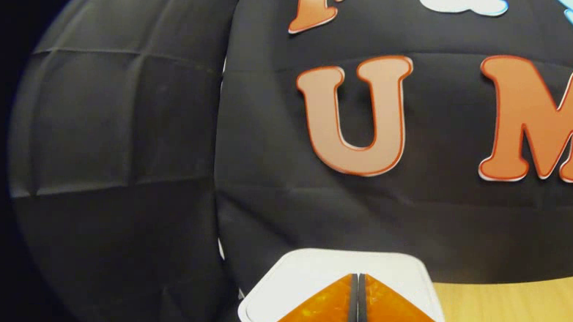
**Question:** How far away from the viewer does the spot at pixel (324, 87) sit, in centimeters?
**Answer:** 66.1 centimeters

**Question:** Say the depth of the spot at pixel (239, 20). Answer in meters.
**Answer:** 0.819 meters

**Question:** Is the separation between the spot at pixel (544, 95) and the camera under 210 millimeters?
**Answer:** No

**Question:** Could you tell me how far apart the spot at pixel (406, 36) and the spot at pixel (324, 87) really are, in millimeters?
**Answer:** 295 millimeters

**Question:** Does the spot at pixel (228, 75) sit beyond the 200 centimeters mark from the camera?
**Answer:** No

